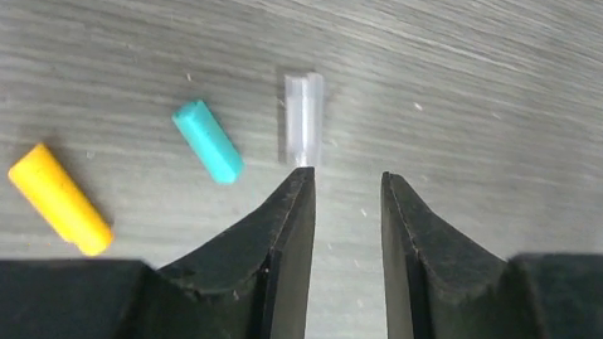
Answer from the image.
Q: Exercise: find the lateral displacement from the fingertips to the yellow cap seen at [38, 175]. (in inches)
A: Left 3.8 inches
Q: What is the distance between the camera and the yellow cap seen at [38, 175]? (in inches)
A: ~6.1 inches
